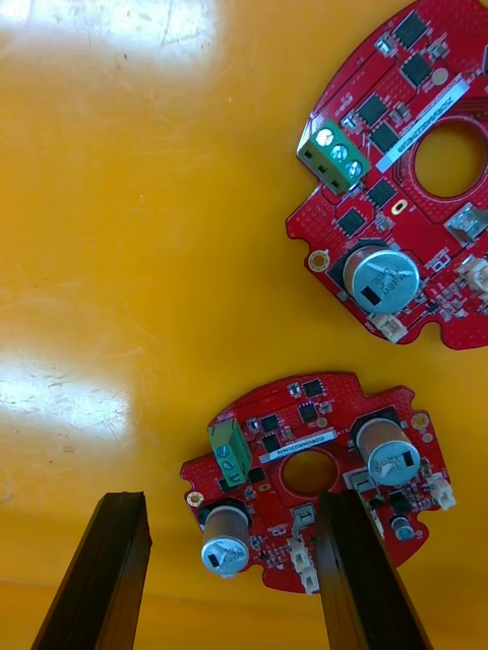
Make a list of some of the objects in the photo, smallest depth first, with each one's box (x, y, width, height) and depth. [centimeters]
red circuit board: [287, 0, 201, 349], 9.7 cm
red circuit board: [181, 373, 267, 220], 13.5 cm

